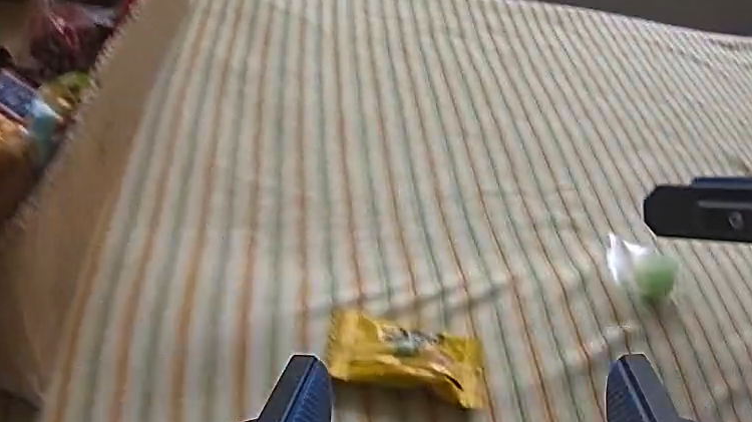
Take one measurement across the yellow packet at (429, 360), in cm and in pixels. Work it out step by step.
True size ≈ 4.8 cm
Opposite edges: (327, 338), (485, 373)
Size in the image = √((485 − 327)² + (373 − 338)²) = 162 px
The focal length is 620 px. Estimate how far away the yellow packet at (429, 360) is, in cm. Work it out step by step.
Depth = focal length × true size / size in the image = 620 × 4.8 / 162 = 18.4 cm
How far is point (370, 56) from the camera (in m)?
0.311
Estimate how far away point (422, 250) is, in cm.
22.3
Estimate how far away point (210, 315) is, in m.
0.177
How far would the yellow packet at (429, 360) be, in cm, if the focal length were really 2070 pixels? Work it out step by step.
Depth = focal length × true size / size in the image = 2070 × 4.8 / 162 = 61.3 cm
